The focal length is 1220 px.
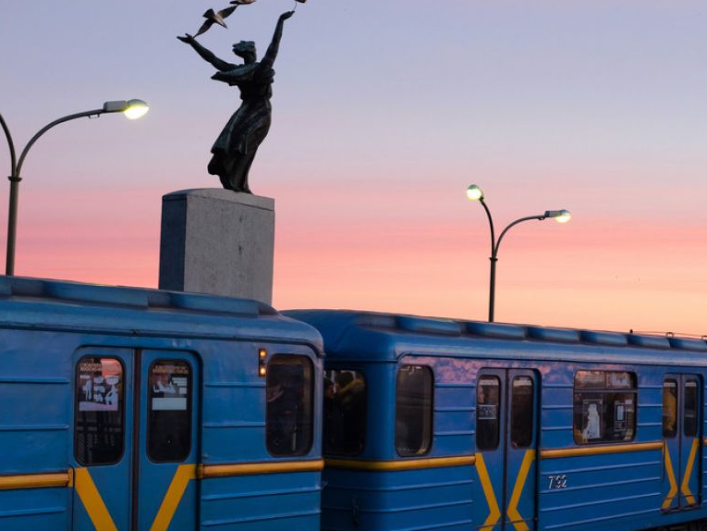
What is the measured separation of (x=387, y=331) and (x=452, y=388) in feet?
3.35

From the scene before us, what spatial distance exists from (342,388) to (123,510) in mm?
3498

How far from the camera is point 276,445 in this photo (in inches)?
408

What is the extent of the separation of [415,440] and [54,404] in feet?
14.9

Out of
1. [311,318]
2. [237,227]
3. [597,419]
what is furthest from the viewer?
[237,227]

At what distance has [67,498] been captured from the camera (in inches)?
335

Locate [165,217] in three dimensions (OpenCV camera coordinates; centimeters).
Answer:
(-258, -66, 1679)

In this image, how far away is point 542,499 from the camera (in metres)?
13.6

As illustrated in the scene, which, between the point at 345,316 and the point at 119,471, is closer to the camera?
the point at 119,471

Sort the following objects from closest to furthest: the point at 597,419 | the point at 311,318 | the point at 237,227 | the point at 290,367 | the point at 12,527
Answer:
the point at 12,527
the point at 290,367
the point at 311,318
the point at 597,419
the point at 237,227

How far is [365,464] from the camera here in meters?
11.6

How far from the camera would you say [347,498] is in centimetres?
1167

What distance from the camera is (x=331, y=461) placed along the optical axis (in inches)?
468

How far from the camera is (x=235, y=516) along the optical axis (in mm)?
9780

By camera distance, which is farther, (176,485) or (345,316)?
(345,316)

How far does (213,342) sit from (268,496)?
142cm

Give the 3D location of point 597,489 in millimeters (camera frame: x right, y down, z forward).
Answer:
(2938, 2699, 14668)

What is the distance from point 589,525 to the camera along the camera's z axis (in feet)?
47.7

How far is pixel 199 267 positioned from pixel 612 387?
579 centimetres

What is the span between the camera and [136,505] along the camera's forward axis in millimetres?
8986

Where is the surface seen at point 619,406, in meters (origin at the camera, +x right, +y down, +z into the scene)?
(3.32, 1.76, 15.21)

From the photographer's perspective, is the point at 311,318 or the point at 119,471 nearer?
the point at 119,471

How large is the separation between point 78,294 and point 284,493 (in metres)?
2.60
